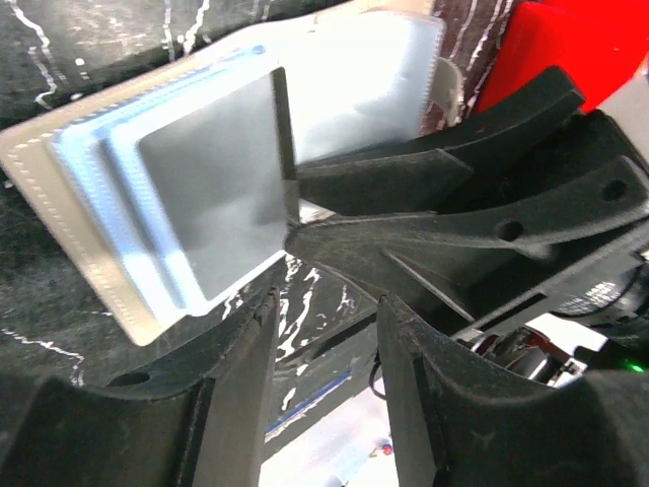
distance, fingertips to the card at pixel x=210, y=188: 5.6 cm
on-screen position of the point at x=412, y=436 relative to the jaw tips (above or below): below
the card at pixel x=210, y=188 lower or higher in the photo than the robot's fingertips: higher
